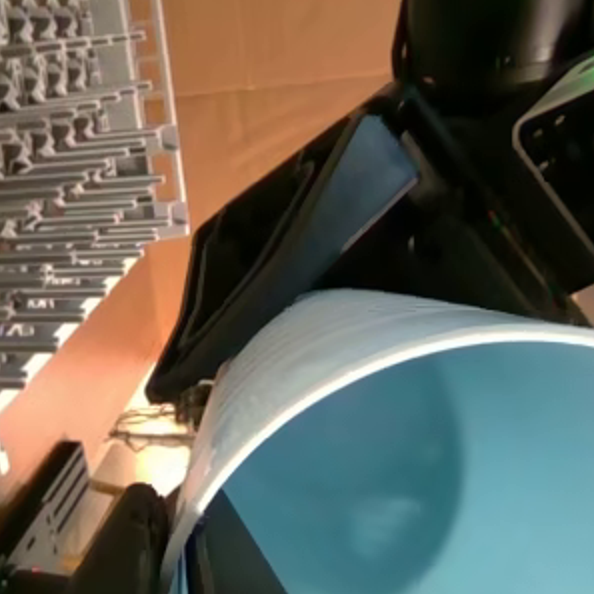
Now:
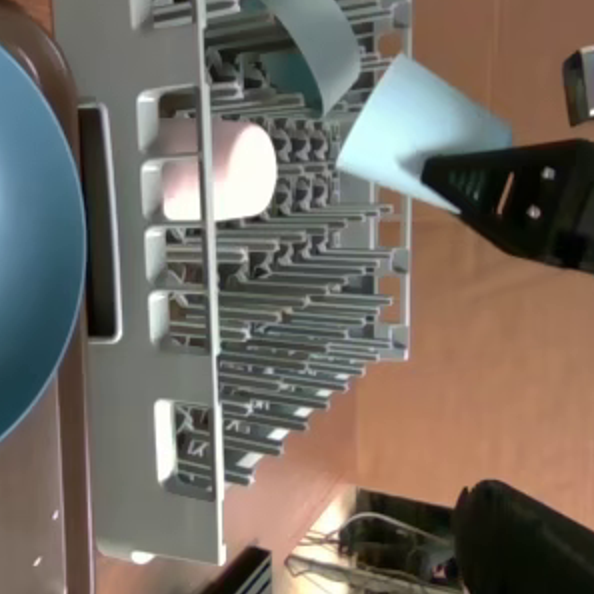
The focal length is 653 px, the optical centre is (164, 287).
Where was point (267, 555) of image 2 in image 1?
[77, 445]
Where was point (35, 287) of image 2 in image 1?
out of view
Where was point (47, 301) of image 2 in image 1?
out of view
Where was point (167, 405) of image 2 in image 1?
out of view
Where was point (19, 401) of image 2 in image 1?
out of view
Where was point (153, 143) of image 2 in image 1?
out of view
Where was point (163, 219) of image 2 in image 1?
out of view
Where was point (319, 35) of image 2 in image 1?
out of view
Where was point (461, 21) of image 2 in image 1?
out of view
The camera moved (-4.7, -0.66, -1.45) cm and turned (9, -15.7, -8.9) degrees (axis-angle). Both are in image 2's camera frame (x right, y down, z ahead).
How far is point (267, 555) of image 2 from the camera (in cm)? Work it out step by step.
Match in image 1: (77, 445)
Lens distortion: small
Without the rotation = (77, 445) rotated by (-9, 15.7, 8.9) degrees = (224, 556)
Shift in x = 224 - 267 = -43 px
Pixels from centre = 224 - 164 = 60 px
Depth = (focal length * move right - pixels from centre * move ahead) / shift = (653 * (-4.7) - 60 * (-1.45)) / (-43) = (-3069.1 - (-87)) / (-43) = -2982.1 / (-43) = 69.4 cm
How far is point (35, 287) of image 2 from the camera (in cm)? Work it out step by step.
Match in image 1: out of view, so can't triangulate
Estimated depth: about 35.3 cm
